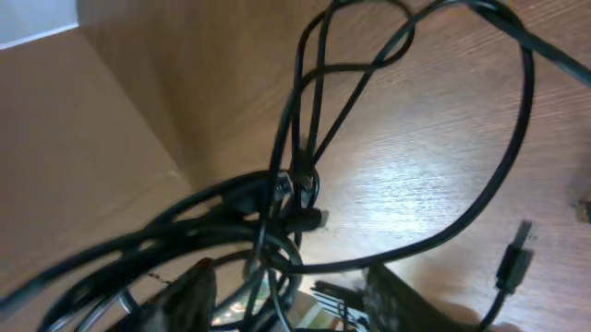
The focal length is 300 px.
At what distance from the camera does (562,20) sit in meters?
0.15

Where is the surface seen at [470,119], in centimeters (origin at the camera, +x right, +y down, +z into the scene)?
(12.5, -3.2, 21.0)

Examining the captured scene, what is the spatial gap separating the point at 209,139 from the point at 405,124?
402 millimetres

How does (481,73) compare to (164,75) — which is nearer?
(481,73)

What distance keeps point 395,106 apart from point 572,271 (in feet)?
0.59

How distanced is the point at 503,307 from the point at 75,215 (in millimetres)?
809

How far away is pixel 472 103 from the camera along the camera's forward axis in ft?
0.67

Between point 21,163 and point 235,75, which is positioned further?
point 21,163

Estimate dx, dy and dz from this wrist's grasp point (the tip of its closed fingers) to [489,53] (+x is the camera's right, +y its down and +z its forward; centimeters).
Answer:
(12.0, -10.2, 8.5)

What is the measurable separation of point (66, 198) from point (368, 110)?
28.60 inches

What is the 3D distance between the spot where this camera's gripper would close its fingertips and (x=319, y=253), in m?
0.43

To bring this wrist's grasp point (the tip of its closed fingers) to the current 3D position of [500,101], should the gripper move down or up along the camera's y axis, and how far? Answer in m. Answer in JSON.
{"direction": "up", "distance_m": 0.075}

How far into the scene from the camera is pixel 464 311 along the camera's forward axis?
13.00 inches

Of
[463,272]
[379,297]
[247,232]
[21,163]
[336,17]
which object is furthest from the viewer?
[21,163]

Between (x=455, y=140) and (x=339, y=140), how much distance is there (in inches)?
4.60

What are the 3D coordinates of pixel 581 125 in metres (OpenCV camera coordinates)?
(0.164, -0.022, 0.169)

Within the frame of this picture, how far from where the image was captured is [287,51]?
11.59 inches

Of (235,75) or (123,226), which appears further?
(123,226)

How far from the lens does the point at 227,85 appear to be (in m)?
0.41

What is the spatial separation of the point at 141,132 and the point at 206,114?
37.0 centimetres

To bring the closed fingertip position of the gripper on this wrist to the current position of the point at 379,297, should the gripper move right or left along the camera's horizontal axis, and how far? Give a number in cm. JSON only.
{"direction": "right", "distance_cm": 2.3}

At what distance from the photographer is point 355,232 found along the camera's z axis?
0.40m

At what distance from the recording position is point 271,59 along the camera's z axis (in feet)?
1.04

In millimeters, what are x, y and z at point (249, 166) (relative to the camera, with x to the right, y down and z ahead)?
(-72, 2, 505)

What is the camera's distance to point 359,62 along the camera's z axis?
246 millimetres

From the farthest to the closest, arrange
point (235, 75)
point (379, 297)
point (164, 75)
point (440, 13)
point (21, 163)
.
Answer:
point (21, 163)
point (164, 75)
point (235, 75)
point (440, 13)
point (379, 297)

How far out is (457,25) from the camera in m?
0.18
